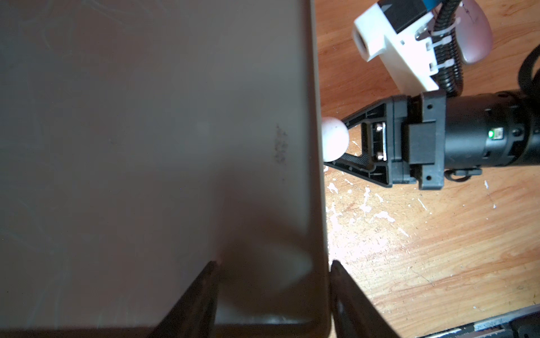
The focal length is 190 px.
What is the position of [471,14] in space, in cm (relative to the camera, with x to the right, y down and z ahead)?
(32.1, -22.6, 30.4)

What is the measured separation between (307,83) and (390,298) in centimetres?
34.6

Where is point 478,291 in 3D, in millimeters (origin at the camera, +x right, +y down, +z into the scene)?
(320, 185, 292)

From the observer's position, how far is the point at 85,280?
10.2 cm

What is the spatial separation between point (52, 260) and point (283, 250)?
0.414ft

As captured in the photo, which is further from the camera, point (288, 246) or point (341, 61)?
point (341, 61)

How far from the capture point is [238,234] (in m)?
0.099

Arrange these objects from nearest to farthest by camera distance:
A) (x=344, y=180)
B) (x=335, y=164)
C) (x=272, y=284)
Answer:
(x=272, y=284) < (x=335, y=164) < (x=344, y=180)

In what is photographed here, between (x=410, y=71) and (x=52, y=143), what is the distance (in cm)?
25.7

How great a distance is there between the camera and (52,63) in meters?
0.111

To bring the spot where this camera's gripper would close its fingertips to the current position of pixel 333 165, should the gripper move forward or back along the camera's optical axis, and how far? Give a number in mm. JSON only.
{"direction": "forward", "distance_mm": 97}

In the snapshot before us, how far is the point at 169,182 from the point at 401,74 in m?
0.208

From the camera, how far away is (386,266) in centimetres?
29.7

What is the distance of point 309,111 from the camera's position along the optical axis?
0.103 meters

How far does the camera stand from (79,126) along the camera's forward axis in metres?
0.107

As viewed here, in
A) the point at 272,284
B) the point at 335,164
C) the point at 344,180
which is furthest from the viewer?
the point at 344,180

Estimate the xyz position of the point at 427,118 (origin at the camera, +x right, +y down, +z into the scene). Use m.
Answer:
(0.120, -0.033, 0.146)

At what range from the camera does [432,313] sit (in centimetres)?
29.2

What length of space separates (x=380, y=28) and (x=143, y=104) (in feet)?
0.617

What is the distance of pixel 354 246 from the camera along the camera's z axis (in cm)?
29.9

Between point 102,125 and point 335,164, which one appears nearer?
point 102,125

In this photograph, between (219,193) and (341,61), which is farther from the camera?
(341,61)

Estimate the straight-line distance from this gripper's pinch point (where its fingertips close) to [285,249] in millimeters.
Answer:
12

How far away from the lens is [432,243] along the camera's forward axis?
0.297 metres

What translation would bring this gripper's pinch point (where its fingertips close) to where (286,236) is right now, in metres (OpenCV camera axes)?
(0.007, -0.015, 0.003)

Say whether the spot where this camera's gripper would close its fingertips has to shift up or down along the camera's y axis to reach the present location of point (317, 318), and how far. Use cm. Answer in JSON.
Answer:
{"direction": "down", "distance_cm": 2.1}

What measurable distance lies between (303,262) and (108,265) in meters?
0.105
